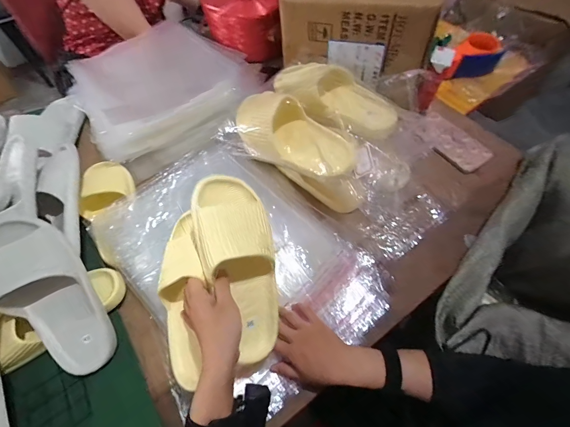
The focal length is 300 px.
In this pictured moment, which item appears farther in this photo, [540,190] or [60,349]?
[540,190]

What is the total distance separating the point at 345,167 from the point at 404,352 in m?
0.285

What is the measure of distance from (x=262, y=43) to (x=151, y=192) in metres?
0.490

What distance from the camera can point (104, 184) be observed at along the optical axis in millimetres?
620

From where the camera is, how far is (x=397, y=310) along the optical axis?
1.610 ft

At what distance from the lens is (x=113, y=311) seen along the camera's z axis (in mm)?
508

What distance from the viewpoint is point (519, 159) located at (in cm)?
60.0

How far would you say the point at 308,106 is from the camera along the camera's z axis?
22.15 inches

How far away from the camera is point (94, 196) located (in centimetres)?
60.6

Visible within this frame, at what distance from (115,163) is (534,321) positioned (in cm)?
85.4

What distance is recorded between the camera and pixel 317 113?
0.561 m

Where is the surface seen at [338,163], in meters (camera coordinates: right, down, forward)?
(0.087, -0.081, 0.498)

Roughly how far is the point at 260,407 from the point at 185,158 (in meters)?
0.470

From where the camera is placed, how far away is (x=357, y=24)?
1.769 ft

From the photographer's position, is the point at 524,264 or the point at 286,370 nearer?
the point at 286,370

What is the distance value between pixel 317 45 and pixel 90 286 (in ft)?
1.949

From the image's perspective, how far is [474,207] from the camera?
1.888 ft

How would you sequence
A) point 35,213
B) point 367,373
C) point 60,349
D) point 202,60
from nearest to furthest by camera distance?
point 367,373 → point 60,349 → point 35,213 → point 202,60

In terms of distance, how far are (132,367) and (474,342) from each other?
1.774ft

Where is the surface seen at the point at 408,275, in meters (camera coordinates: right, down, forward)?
(0.212, 0.106, 0.521)

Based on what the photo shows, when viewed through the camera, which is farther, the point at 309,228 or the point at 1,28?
the point at 1,28

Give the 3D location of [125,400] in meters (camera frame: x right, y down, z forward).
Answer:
(-0.242, 0.283, 0.460)

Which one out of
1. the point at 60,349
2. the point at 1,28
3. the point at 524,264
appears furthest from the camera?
the point at 1,28
